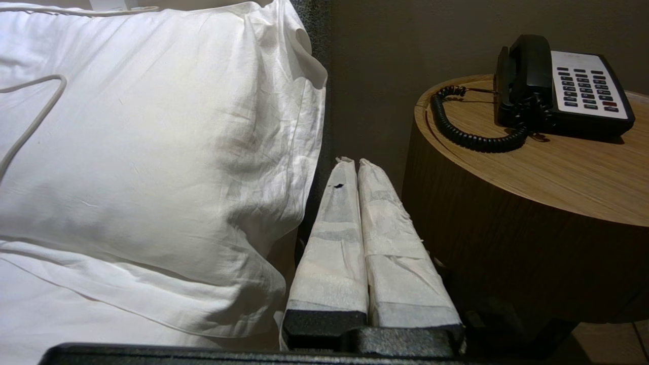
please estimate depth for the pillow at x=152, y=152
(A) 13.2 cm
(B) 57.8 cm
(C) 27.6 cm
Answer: (C)
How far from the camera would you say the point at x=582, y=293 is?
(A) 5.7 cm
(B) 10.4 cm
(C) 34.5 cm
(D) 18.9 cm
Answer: (C)
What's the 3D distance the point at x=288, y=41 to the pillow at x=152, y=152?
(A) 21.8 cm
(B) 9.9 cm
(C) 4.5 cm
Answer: (A)
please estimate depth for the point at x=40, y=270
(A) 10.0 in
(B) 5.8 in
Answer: (A)
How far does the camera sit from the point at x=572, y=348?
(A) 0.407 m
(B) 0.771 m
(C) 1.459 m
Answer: (B)
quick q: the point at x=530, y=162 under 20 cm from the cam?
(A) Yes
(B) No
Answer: (B)
